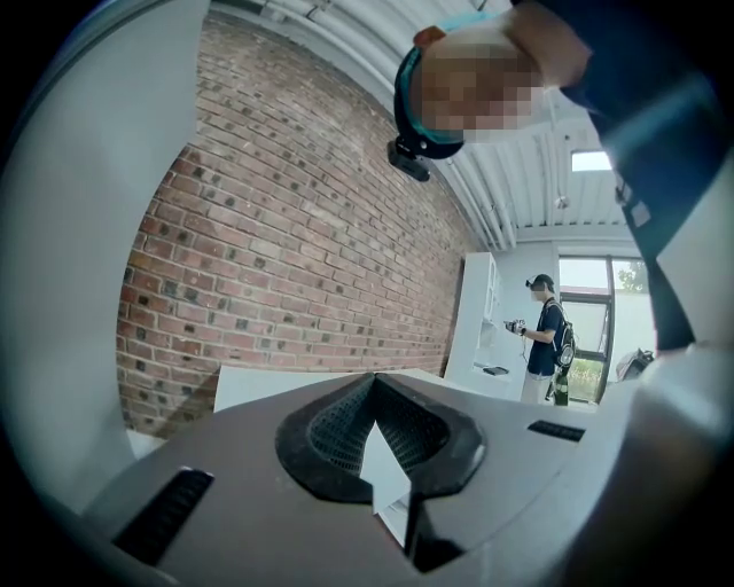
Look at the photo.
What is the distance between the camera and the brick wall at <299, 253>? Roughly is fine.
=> 26 inches
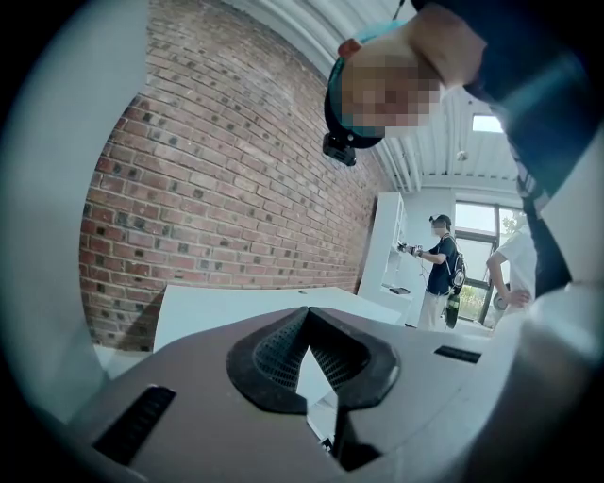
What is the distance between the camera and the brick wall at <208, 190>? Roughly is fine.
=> 20 inches
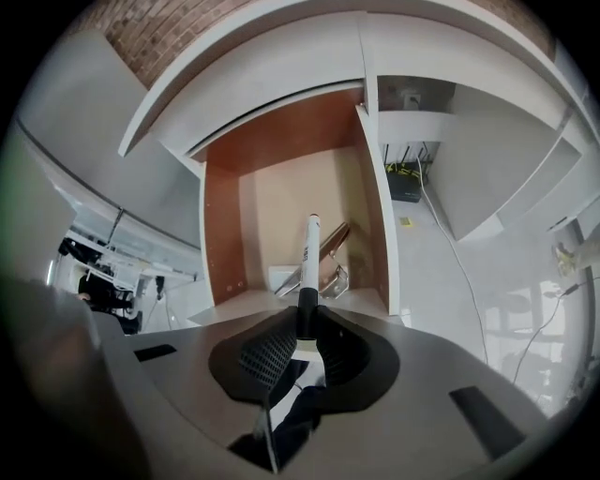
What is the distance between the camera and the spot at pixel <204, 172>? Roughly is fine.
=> 8 inches
